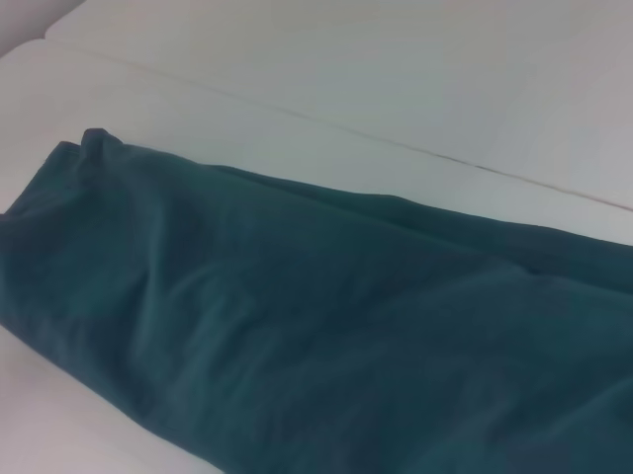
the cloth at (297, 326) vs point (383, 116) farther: point (383, 116)
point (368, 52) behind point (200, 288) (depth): 137 millimetres
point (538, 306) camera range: 329 millimetres
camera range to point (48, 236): 470 millimetres
